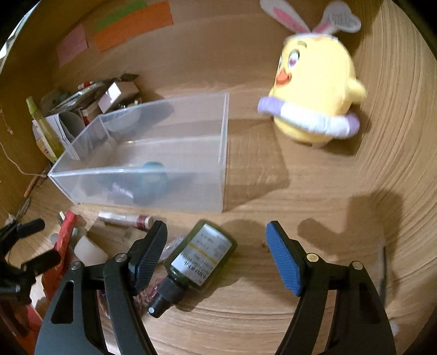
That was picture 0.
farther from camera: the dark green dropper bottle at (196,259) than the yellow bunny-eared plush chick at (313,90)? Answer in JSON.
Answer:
{"answer": false}
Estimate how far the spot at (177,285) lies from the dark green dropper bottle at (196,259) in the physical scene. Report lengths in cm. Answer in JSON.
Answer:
{"answer_cm": 2.8}
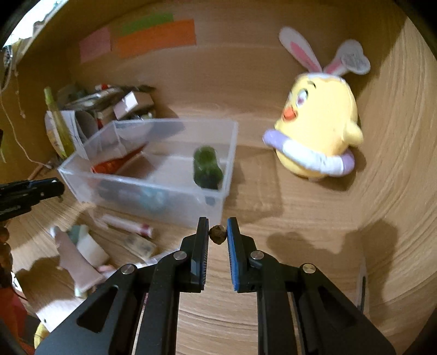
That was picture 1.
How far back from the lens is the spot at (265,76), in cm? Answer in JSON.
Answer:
{"answer_cm": 28.4}
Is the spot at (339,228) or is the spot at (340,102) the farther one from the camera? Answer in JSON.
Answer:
{"answer": "spot at (339,228)"}
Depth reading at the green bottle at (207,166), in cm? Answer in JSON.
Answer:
{"answer_cm": 23.0}
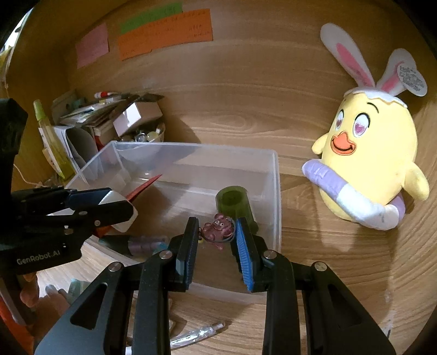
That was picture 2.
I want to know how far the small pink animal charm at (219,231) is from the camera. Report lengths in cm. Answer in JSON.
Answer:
{"answer_cm": 12.4}
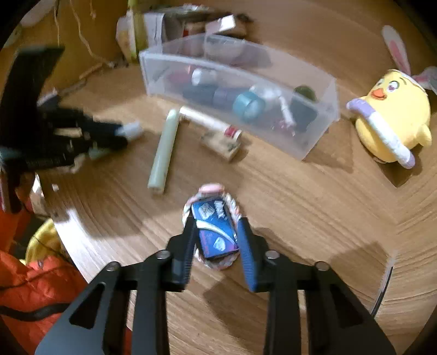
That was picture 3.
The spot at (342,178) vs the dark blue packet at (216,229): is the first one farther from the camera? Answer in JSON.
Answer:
{"answer": true}
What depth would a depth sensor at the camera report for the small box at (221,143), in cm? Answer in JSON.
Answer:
{"answer_cm": 17.3}
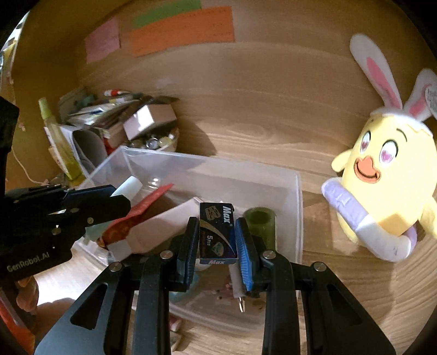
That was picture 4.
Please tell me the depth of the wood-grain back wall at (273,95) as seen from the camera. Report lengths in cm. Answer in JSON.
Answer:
{"answer_cm": 22.2}
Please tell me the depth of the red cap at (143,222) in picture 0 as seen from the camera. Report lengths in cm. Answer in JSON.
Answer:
{"answer_cm": 17.0}
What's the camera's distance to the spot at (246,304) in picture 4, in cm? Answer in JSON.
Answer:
{"answer_cm": 13.7}
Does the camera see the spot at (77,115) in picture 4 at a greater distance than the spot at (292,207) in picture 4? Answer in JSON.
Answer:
{"answer": true}
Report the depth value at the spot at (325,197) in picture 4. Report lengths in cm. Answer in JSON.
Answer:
{"answer_cm": 18.5}
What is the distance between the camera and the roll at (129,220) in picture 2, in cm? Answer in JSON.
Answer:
{"answer_cm": 14.0}
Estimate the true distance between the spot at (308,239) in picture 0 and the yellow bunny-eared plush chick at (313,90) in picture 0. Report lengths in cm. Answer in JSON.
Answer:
{"answer_cm": 17.2}
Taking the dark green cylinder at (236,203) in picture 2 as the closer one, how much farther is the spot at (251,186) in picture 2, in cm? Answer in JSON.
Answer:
{"answer_cm": 4.6}
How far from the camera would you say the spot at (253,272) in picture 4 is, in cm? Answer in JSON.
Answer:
{"answer_cm": 7.1}
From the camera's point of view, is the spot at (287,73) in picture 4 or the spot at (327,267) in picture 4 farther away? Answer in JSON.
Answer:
{"answer": "spot at (287,73) in picture 4"}
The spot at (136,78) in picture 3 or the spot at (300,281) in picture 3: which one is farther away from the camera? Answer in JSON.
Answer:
{"answer": "spot at (136,78) in picture 3"}
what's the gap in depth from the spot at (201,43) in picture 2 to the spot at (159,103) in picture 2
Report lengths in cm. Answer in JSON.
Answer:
{"answer_cm": 9.8}
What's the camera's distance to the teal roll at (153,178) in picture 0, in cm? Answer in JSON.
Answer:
{"answer_cm": 14.3}
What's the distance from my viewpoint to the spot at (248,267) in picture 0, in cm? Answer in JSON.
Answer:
{"answer_cm": 14.0}
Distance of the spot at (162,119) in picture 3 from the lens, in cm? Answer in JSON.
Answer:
{"answer_cm": 20.5}
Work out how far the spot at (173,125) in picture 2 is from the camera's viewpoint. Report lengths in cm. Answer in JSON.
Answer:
{"answer_cm": 33.2}
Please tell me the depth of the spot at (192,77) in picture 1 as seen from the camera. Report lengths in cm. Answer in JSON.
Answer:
{"answer_cm": 31.9}
